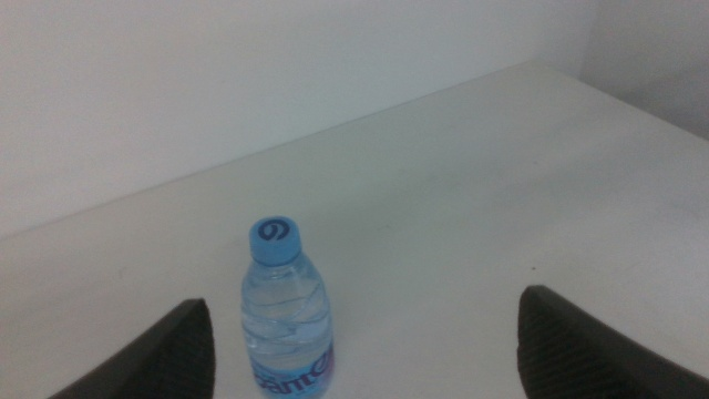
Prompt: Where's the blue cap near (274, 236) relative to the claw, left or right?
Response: left

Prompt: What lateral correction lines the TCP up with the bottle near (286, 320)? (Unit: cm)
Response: left by 4.8

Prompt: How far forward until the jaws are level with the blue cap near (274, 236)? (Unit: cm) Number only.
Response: 18.4

